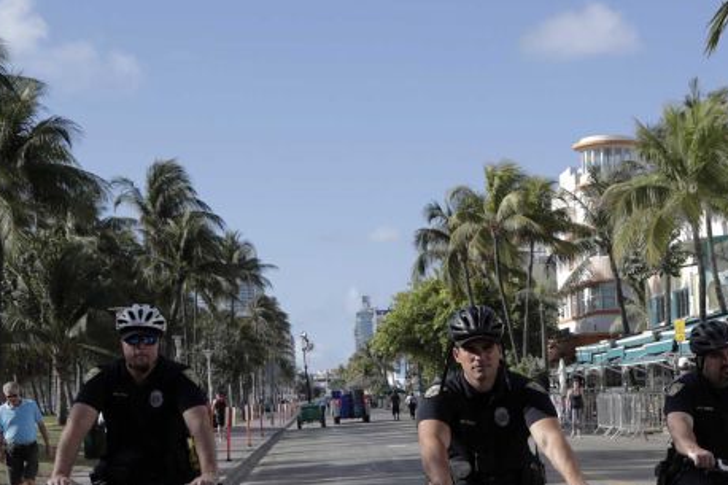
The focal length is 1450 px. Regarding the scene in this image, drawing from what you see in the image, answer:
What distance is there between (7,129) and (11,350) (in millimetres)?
14195

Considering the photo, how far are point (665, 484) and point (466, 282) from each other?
68.2 m

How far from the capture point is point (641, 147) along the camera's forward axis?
45549mm

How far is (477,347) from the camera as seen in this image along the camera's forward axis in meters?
5.88

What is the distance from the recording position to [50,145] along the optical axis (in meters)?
45.4

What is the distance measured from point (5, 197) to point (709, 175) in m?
20.8

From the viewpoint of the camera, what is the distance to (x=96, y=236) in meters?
60.1

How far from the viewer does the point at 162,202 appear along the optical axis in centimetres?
7198

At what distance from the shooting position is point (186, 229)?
71.9 metres

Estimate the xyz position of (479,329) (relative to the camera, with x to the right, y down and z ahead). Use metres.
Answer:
(0.47, 0.35, 5.84)

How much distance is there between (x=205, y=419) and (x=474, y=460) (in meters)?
1.35

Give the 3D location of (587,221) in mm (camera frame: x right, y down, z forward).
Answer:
(11994, -1139, 77214)

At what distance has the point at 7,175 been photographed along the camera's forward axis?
39.7 metres

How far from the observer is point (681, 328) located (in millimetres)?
33969

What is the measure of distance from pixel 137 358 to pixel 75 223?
164 ft

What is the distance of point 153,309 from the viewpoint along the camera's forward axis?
700 centimetres

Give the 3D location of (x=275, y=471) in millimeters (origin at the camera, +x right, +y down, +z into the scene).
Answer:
(-1904, 4978, 31585)

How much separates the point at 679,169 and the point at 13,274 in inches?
1055
